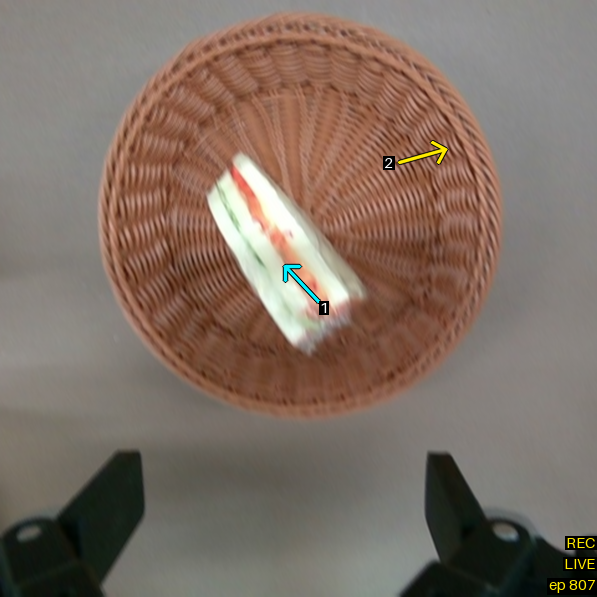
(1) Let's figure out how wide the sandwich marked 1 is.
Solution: 55 millimeters
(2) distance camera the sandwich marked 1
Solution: 306 millimeters
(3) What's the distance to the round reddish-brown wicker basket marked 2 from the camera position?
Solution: 349 millimeters
